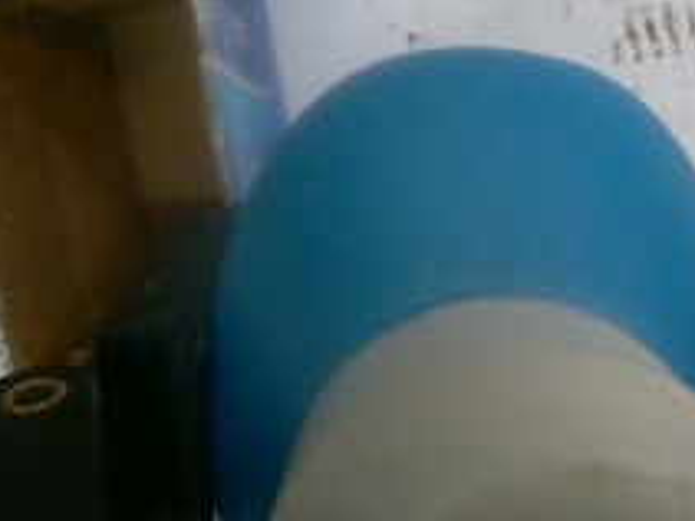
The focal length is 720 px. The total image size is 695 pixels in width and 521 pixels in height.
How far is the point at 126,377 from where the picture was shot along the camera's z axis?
76mm

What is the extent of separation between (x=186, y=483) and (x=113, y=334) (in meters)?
0.018

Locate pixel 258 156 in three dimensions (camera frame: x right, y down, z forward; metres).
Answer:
(-0.038, -0.044, 0.303)

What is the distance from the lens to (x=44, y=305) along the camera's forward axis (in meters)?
0.302

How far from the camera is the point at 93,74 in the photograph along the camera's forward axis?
14.87 inches

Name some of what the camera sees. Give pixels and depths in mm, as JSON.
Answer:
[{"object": "box", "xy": [67, 110], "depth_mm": 346}, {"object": "blue bottle", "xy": [479, 242], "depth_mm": 73}]

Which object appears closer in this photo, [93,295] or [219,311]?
[219,311]

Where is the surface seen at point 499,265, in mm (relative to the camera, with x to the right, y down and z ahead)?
(15, 0, 72)

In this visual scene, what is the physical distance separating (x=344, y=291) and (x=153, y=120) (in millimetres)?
365

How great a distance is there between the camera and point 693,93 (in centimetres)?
40.0

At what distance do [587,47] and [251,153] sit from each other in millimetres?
218

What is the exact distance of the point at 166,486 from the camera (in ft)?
0.261

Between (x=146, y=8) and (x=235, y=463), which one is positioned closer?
(x=235, y=463)

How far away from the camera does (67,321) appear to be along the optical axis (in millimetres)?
319

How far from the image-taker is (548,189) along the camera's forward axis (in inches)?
2.98

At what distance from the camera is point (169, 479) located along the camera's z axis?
0.079m

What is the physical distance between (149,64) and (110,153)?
5.9 centimetres

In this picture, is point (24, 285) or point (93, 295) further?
point (93, 295)
